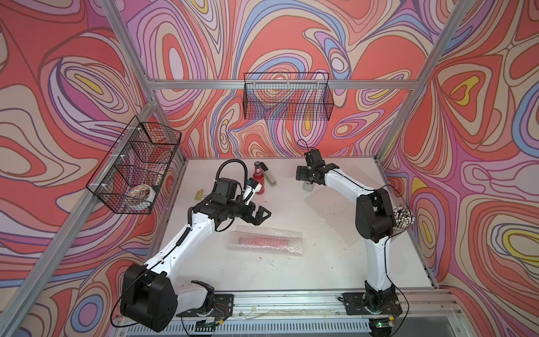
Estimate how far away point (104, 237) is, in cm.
69.4
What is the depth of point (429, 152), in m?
0.861
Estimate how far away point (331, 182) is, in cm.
71.3
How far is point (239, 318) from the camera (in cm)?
72.5
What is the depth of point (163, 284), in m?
0.393
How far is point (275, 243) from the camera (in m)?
0.834
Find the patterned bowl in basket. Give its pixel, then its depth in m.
(141, 196), 0.732 m
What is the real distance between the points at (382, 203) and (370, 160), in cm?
74.9
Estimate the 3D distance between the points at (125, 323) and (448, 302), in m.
1.175
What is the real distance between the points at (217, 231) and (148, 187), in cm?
30.5
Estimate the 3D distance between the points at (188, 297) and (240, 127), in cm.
81.5
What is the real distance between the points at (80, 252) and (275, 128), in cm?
92.2
